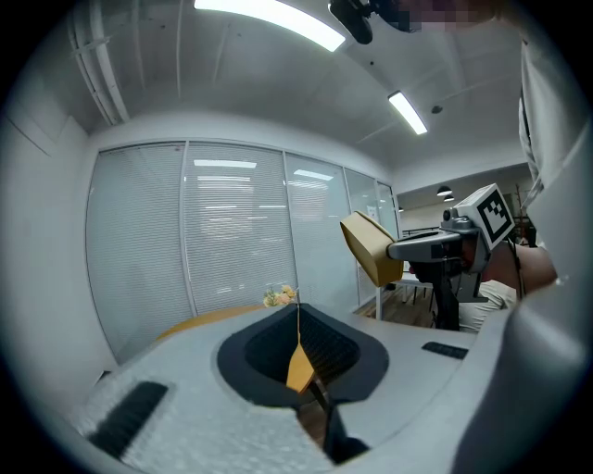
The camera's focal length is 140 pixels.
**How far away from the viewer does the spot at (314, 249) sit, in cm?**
165 cm.

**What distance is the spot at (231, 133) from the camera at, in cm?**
121 cm.

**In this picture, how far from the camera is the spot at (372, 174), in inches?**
104 in.

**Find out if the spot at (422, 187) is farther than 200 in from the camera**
No.

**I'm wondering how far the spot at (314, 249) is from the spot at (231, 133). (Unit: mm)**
1607 mm.

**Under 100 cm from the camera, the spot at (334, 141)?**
No.

